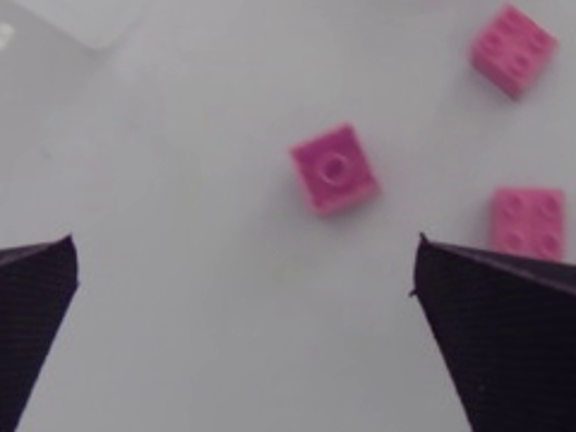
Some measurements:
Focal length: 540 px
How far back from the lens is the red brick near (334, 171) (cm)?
approximately 24.1 centimeters
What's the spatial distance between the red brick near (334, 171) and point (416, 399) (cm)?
approximately 11.1 centimeters
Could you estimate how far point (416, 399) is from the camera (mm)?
approximately 233 millimeters
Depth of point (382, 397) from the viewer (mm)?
approximately 237 millimeters
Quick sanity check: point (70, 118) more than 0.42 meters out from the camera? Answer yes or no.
no
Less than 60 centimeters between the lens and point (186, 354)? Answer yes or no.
yes
